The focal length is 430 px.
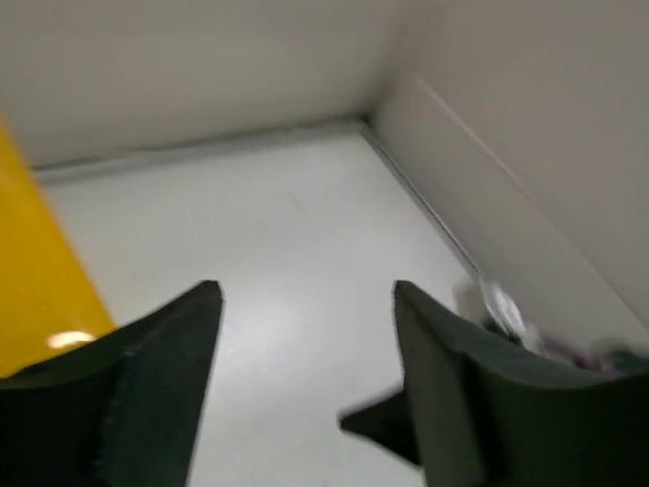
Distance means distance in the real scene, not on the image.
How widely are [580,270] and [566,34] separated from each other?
15.86 inches

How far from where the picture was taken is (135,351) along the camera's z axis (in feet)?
0.276

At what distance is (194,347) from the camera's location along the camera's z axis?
0.388ft

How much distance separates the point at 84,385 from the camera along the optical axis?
0.066 metres

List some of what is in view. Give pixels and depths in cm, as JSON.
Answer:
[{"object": "yellow luggage", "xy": [13, 269], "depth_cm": 33.1}]

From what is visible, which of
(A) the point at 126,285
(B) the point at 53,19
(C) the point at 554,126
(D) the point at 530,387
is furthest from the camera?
(C) the point at 554,126

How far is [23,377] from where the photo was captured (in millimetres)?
68

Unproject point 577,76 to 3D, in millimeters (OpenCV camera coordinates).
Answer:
(413, -274, 695)

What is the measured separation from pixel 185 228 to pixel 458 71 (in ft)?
2.025

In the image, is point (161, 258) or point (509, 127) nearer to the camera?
point (161, 258)

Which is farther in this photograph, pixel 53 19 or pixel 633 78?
pixel 633 78

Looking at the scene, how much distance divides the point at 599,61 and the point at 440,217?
41.3 centimetres

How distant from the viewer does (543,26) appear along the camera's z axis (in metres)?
0.712

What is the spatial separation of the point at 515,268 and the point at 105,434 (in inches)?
35.47

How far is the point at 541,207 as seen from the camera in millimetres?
801

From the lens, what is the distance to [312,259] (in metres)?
0.730

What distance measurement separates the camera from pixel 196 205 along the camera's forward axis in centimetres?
70.2

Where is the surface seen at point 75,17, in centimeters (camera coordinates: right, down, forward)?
(-28.4, -25.8, 48.1)
